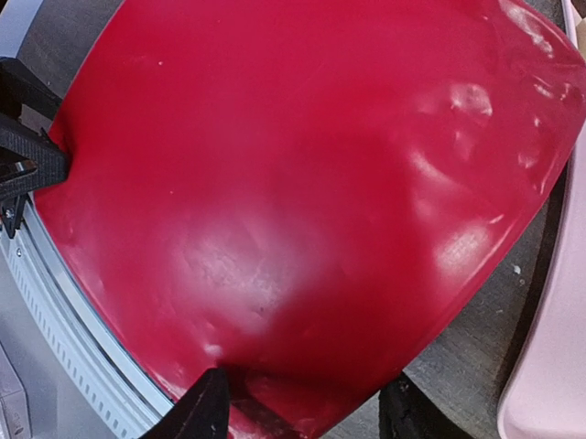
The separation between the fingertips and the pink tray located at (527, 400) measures 124 millimeters.
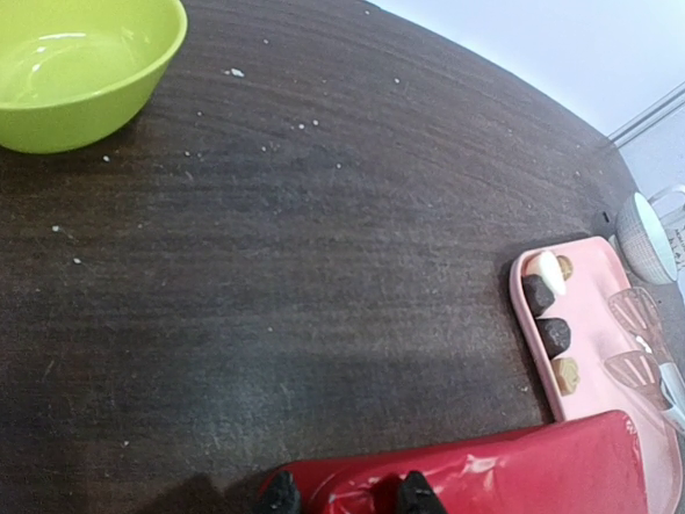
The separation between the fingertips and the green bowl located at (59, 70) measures 229 millimeters.
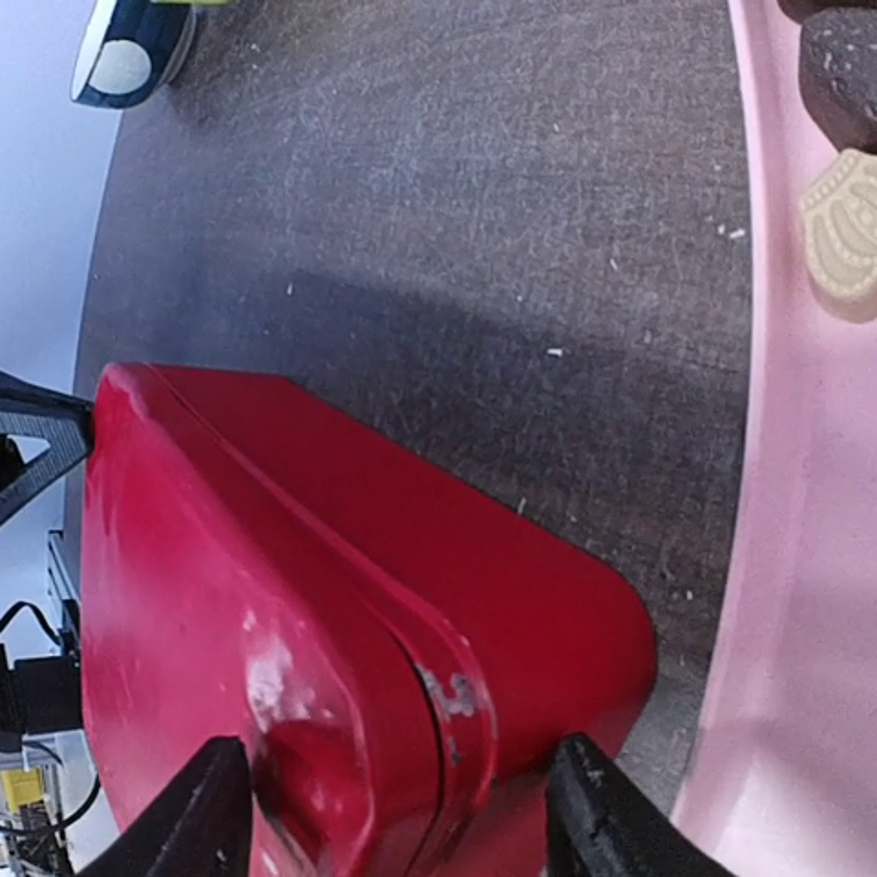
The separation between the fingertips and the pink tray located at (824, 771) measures 79 millimeters.
